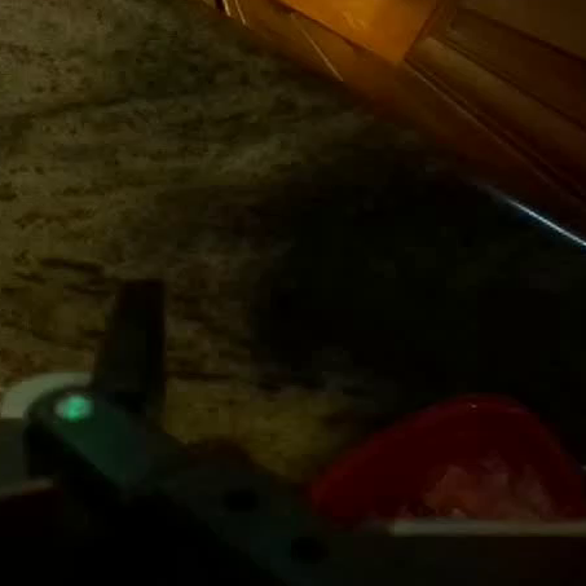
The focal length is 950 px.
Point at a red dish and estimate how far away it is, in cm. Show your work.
Position in the image: (468, 462)
Opposite edges: (333, 460), (571, 456)
Size in the image = √((571 − 333)² + (460 − 456)²) = 238 px
Real size ≈ 13.3 cm
Depth = focal length × real size / size in the image = 950 × 13.3 / 238 = 53.1 cm
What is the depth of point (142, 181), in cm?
48.1
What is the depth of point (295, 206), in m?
0.488
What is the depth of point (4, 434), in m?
0.117
